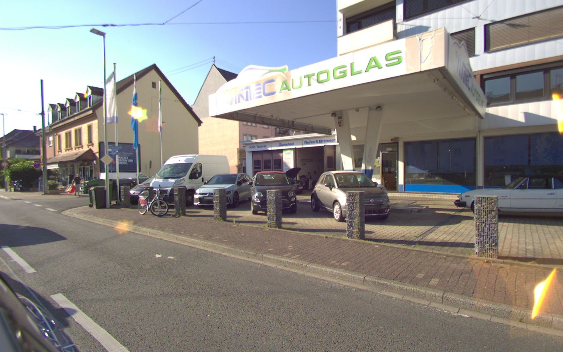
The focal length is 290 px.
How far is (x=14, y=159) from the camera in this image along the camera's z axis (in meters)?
53.9

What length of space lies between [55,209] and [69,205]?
8.83ft

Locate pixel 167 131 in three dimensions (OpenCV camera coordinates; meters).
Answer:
(-12.32, -4.71, 32.87)

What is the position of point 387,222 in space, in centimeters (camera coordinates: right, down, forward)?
(315, 132, 835)

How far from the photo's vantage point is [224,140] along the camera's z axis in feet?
141

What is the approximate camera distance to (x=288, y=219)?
9485 mm

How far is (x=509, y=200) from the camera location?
8411 mm

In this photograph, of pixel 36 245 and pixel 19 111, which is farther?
pixel 19 111

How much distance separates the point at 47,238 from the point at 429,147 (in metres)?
16.5

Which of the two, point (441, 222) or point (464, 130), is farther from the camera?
point (464, 130)

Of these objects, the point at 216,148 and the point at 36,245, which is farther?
the point at 216,148

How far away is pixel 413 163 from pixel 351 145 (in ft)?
19.2

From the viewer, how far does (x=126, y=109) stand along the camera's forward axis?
2940cm

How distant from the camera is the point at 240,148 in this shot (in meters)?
41.2

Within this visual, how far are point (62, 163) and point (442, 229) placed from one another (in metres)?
38.9

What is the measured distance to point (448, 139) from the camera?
1508 cm

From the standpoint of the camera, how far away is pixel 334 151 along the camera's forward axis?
20.0m

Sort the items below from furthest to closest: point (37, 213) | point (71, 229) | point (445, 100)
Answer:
point (37, 213) > point (445, 100) > point (71, 229)

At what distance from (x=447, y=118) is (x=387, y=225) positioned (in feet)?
30.9

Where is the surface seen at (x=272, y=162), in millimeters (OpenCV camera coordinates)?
(-380, -1011, 23617)

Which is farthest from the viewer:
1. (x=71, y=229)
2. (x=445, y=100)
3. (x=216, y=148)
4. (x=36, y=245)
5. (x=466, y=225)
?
(x=216, y=148)

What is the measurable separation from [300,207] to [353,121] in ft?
18.6

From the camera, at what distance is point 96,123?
2731 cm
